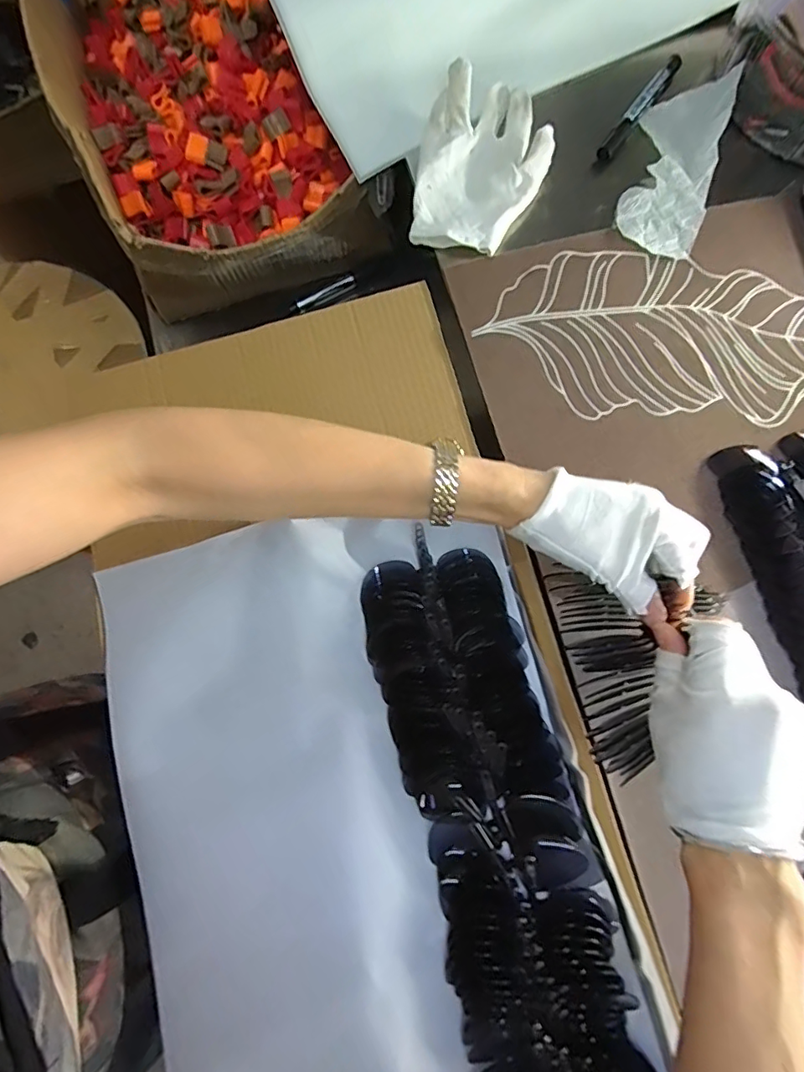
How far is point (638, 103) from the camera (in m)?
0.48
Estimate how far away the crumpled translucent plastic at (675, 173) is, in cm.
46.5
